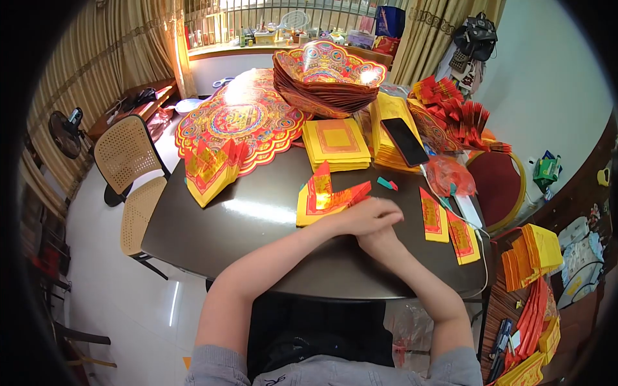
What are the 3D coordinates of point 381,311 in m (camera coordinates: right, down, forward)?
(0.245, 0.411, 0.566)

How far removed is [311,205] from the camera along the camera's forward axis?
45.6 cm

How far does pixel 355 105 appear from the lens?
1.817 ft

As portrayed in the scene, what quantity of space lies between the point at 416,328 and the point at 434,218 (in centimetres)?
84.1

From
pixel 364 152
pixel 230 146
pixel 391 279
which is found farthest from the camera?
pixel 364 152

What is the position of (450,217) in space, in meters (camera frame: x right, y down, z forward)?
(0.402, 0.068, 0.460)

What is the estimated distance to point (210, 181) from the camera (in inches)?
17.59

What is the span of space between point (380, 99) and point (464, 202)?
46.9 cm

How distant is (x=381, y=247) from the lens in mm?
340

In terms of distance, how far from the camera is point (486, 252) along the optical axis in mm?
394

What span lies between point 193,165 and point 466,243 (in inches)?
30.18

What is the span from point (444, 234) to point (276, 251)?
0.431 m

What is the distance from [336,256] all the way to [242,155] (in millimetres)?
350

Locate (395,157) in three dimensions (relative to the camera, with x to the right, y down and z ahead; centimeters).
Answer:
(24.9, -10.5, 53.2)

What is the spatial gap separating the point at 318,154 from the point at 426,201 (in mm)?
334

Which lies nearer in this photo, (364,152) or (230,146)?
(230,146)

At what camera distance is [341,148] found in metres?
0.539

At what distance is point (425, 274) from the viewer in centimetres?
30.8

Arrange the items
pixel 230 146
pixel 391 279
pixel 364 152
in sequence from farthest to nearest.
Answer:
pixel 364 152 > pixel 230 146 > pixel 391 279

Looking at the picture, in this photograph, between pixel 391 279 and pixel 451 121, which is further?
pixel 451 121

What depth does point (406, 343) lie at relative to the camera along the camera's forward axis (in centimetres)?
78.1

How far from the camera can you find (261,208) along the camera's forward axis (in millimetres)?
2430

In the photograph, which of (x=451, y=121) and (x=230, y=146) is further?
(x=451, y=121)
